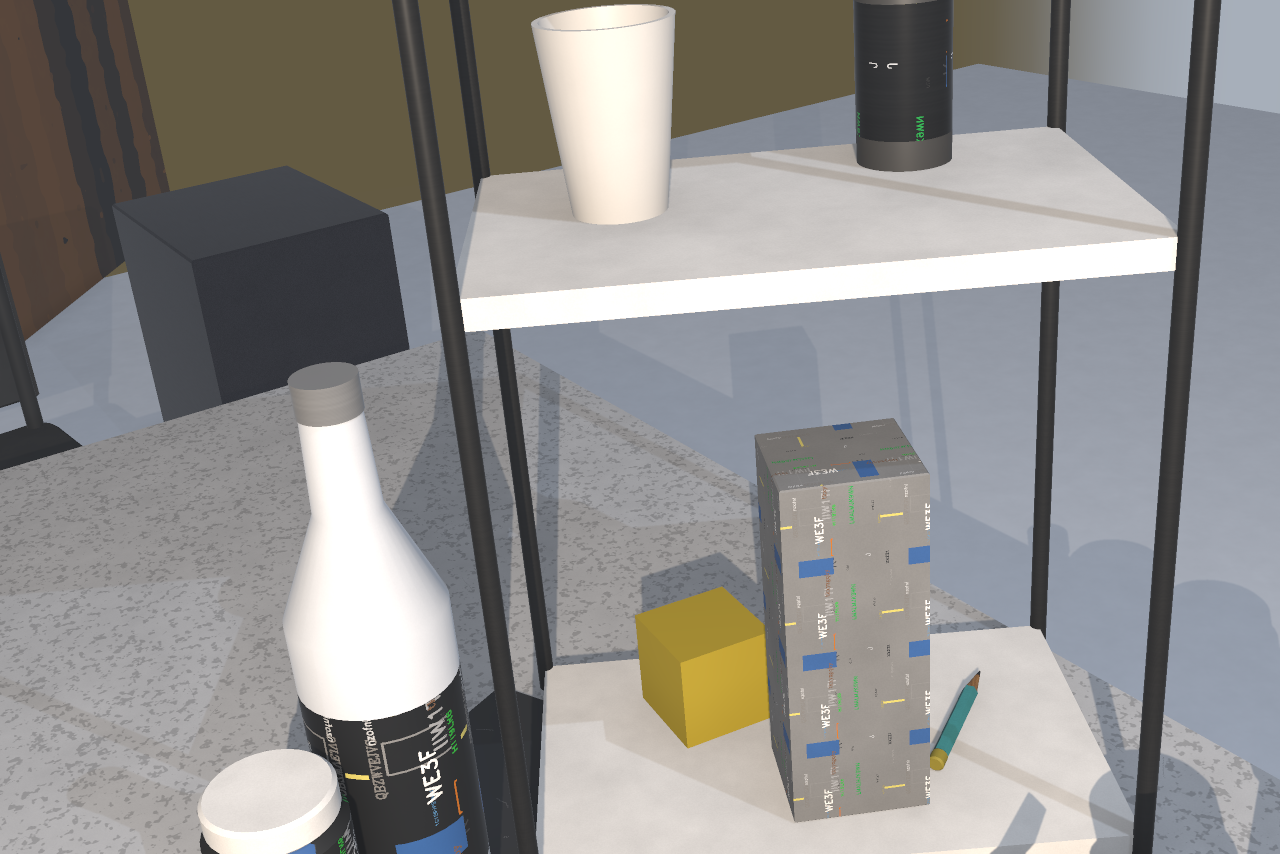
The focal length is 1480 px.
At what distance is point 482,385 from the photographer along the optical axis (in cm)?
138.9

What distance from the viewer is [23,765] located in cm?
90.3

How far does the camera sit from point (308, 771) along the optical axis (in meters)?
0.656

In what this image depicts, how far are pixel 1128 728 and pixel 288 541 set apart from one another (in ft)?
2.064

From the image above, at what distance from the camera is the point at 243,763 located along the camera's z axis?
0.666m

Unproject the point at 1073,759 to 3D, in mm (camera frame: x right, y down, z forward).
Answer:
(235, 181, 802)

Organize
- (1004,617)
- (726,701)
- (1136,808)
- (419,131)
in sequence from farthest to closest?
(1004,617) → (726,701) → (1136,808) → (419,131)

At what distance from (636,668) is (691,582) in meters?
0.131

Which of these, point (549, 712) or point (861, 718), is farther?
point (549, 712)

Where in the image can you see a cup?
[611, 106]

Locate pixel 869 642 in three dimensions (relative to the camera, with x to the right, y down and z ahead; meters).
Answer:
(0.114, 0.107, 0.731)

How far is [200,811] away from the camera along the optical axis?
638mm

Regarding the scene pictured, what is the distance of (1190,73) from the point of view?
1.915ft

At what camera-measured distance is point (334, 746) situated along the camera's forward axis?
2.191ft

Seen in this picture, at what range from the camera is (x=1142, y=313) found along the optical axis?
3.812 meters

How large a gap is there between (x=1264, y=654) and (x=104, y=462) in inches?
75.05

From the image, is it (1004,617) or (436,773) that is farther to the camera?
(1004,617)

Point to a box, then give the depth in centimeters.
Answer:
(846, 616), 72.4 centimeters

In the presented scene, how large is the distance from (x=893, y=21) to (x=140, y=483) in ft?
2.664
